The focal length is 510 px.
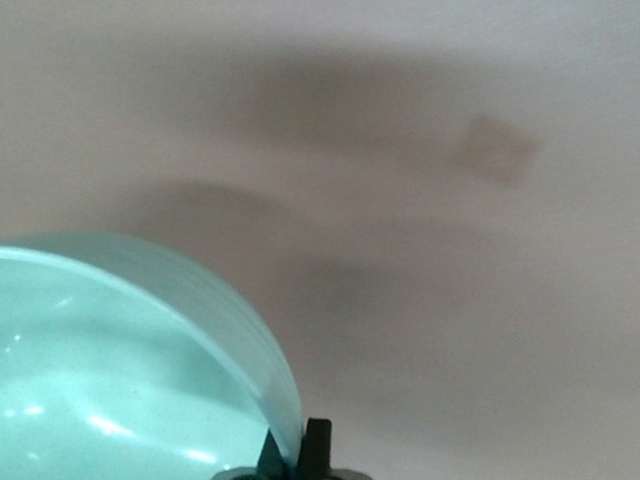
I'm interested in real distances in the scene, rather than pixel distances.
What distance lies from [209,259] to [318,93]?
9.8cm

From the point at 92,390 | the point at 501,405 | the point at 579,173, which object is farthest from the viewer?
the point at 501,405

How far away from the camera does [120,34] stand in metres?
0.220

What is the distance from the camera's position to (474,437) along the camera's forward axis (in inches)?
10.64

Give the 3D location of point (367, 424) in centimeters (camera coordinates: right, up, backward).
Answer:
(2.7, -10.4, -28.0)

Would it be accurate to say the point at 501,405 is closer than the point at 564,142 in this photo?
No

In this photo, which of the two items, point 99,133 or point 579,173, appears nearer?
point 579,173

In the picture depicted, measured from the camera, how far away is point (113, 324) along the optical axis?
0.178 metres

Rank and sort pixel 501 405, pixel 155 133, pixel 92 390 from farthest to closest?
1. pixel 501 405
2. pixel 155 133
3. pixel 92 390

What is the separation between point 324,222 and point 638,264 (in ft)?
0.459

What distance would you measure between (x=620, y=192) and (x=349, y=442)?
193mm

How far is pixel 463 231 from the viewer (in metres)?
0.225

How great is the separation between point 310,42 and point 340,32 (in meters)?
0.013

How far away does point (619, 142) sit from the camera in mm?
199

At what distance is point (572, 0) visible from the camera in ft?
0.603

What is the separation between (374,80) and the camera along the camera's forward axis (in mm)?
208

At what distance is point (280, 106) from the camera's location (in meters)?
0.219

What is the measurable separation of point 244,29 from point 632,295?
0.204 meters

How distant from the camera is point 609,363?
23.7 centimetres

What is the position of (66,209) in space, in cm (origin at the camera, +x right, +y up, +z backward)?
(-12.8, 1.5, -26.0)

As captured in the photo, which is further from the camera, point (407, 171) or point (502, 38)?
point (407, 171)

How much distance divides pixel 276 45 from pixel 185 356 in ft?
0.417

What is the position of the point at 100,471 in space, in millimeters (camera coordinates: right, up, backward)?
(-81, -86, -186)
